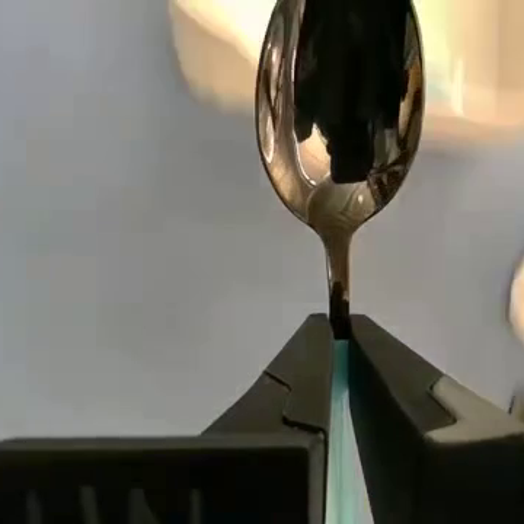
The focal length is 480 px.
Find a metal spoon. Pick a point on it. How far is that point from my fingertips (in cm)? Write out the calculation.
Where the fingertips would meet: pixel (351, 341), depth ≈ 10.9 cm
Metal spoon: pixel (339, 101), depth ≈ 9.8 cm
Ahead = object depth − fingertip depth = 9.8 − 10.9 = -1.1 cm
Right of the fingertips ≈ -0.4 cm
Down from the fingertips ≈ -5.1 cm
Total distance = √(ahead² + right² + down²) = √((-1.1)² + (-0.4)² + (-5.1)²) = 5.2 cm
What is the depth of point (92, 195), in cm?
21.4
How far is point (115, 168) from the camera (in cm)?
21.8
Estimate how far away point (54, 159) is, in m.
0.211
